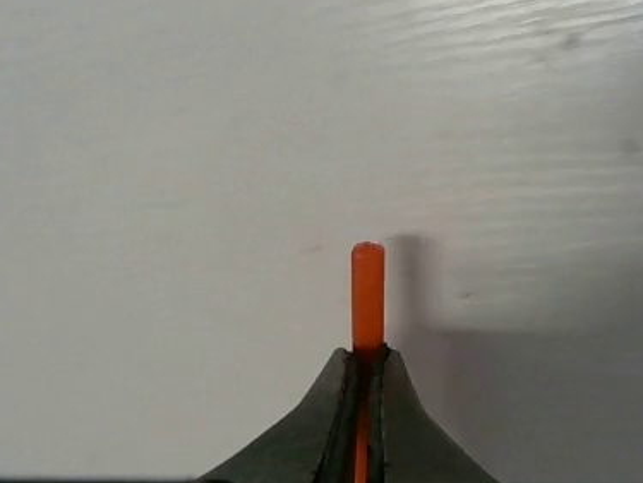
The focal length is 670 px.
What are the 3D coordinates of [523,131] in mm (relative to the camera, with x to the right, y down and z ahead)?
(43, -23, 139)

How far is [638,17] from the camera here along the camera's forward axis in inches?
4.85

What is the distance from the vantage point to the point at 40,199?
218mm

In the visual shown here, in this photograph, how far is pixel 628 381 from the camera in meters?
0.141

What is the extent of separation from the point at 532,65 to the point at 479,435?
0.089m

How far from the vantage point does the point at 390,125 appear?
0.154 meters

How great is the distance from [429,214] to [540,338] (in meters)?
0.038

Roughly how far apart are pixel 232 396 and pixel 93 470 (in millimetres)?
79

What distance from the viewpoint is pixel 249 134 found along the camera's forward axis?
0.174 meters

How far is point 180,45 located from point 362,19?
0.051m

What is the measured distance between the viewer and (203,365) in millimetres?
204

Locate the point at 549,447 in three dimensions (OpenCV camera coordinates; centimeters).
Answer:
(5.5, 5.0, 15.5)

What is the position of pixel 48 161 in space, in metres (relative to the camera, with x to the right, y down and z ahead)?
(-0.080, -0.023, 0.212)

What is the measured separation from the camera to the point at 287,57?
163 millimetres

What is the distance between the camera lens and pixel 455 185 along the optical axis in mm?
150

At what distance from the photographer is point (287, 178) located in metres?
0.172

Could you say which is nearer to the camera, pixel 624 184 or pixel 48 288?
pixel 624 184

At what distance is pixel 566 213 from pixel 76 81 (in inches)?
5.44

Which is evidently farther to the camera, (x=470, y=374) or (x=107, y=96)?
(x=107, y=96)

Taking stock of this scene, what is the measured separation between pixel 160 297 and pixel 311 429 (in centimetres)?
11.8

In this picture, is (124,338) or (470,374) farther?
(124,338)

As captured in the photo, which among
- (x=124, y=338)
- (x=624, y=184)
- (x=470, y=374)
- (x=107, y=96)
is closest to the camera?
(x=624, y=184)

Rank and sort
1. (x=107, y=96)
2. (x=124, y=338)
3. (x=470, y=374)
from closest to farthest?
(x=470, y=374) < (x=107, y=96) < (x=124, y=338)
